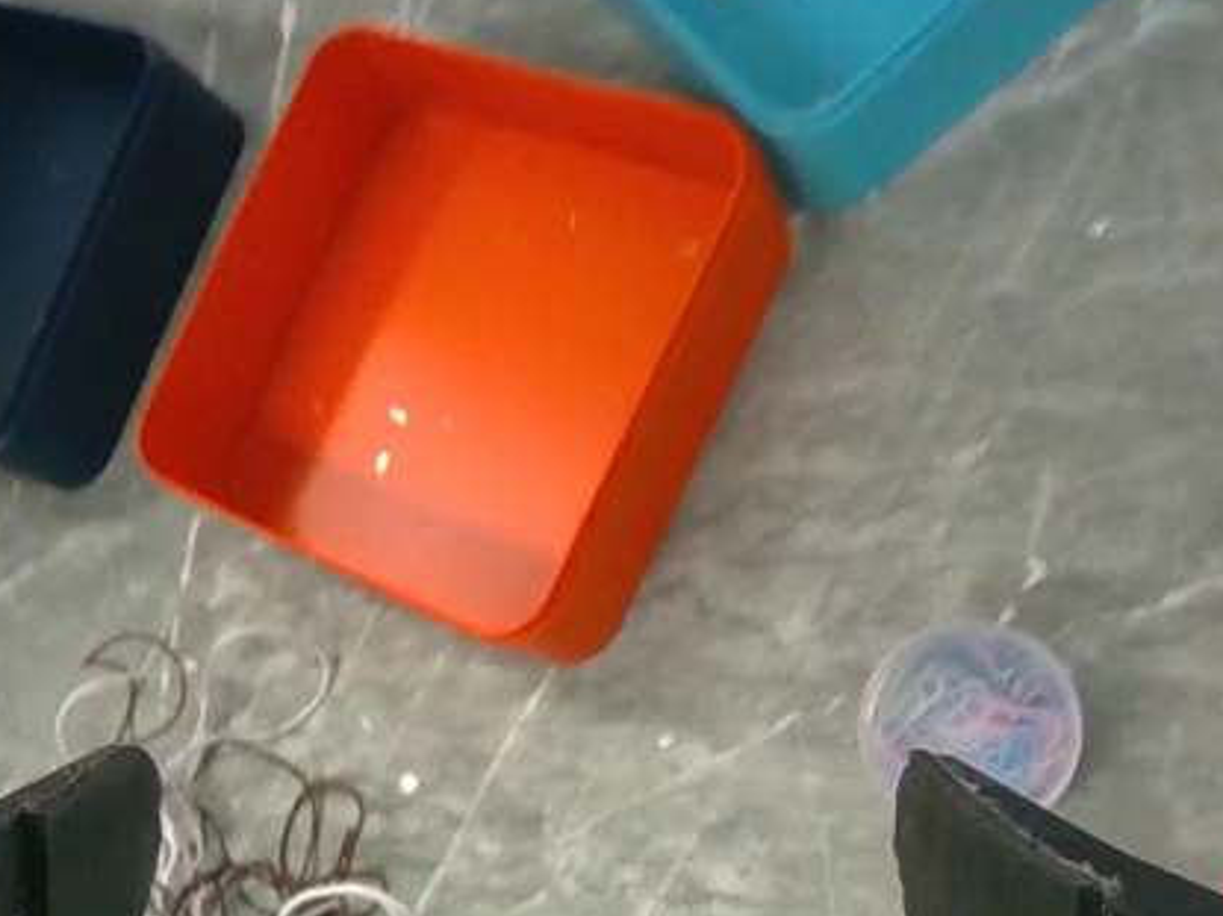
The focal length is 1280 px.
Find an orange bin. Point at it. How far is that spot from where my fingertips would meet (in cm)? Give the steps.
Where the fingertips would meet: at (524, 776), depth ≈ 14.9 cm
Orange bin: at (493, 269), depth ≈ 49.0 cm
Ahead = object depth − fingertip depth = 49.0 − 14.9 = 34.1 cm
Right of the fingertips ≈ -2.5 cm
Down from the fingertips ≈ -15.1 cm
Distance = √(ahead² + right² + down²) = √(34.1² + (-2.5)² + (-15.1)²) = 37.4 cm
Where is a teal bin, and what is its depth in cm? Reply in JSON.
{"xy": [850, 25], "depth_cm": 45.4}
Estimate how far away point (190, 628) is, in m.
0.52
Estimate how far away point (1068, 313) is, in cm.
41.2
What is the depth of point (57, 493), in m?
0.55
